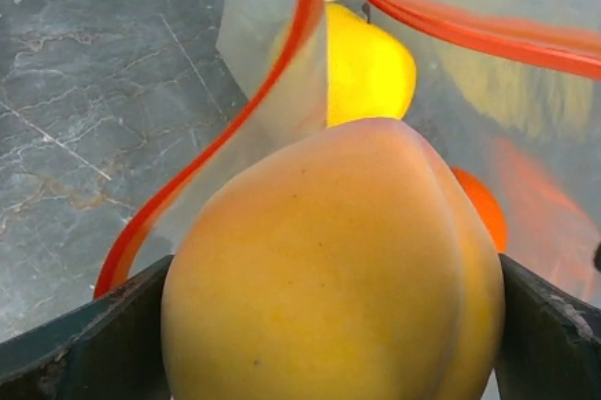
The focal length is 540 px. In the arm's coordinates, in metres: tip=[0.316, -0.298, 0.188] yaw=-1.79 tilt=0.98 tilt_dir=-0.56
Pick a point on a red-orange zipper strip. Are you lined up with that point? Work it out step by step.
Red-orange zipper strip: pixel (218, 150)
Going straight down, the gripper lands at: (334, 266)
Error right in the picture ≈ 0.007 m (measured in the arm's xy plane; from this camera angle, the point appears left of the landing spot)
Error up in the picture ≈ 0.050 m
Picture right, in the arm's axes = (cos(yaw), sin(yaw)) = (cos(-1.79), sin(-1.79)) = (-0.217, -0.976)
Picture up, in the arm's axes = (-sin(yaw), cos(yaw)) = (0.976, -0.217)
Move = error right × picture right + error up × picture up = 0.007 × (-0.217, -0.976) + 0.050 × (0.976, -0.217) = (0.047, -0.018) m
Target = tip + move = (0.316, -0.298) + (0.047, -0.018) = (0.363, -0.316) m
Length of the move = √(0.047² + (-0.018)²) = 0.050 m
Lined up (within 0.02 m)? 0.050 ≥ 0.02, so no
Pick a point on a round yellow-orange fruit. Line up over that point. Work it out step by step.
Round yellow-orange fruit: pixel (335, 302)
Going straight down, the gripper lands at: (334, 266)
Error right in the picture ≈ -0.021 m
Error up in the picture ≈ -0.002 m
Picture right, in the arm's axes = (cos(yaw), sin(yaw)) = (cos(-1.79), sin(-1.79)) = (-0.217, -0.976)
Picture up, in the arm's axes = (-sin(yaw), cos(yaw)) = (0.976, -0.217)
Move = error right × picture right + error up × picture up = -0.021 × (-0.217, -0.976) + (-0.002) × (0.976, -0.217) = (0.003, 0.021) m
Target = tip + move = (0.316, -0.298) + (0.003, 0.021) = (0.319, -0.277) m
Length of the move = √(0.003² + 0.021²) = 0.021 m
Lined up before the move (within 0.02 m)? 0.021 ≥ 0.02, so no
